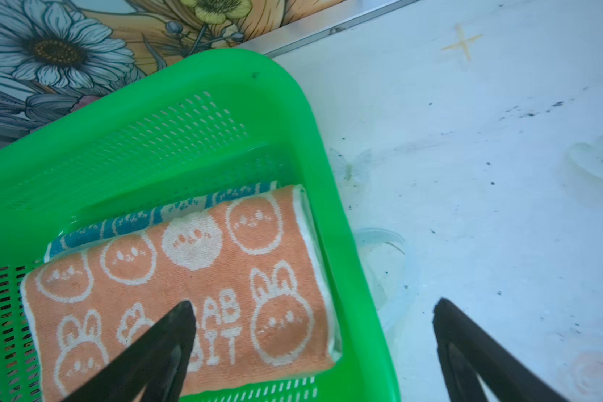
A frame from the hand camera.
The green basket at (239, 79) is positioned to the gripper's left.
In the pointing direction, the distance still to close between the jaws and the green basket at (239, 79) is 106 mm.
The scene depth at the orange towel at (187, 291) is 200 mm.
